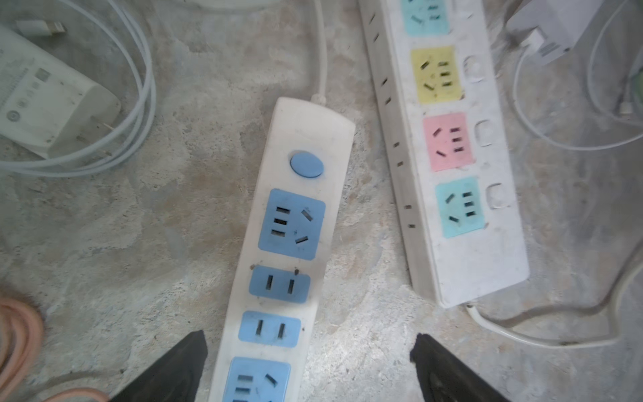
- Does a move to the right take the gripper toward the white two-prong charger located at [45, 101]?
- No
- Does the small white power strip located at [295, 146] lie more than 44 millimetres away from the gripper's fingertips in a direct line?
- Yes
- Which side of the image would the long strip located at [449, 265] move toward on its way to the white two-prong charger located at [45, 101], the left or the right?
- Left
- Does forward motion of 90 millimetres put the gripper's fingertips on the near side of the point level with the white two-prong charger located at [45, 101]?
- No
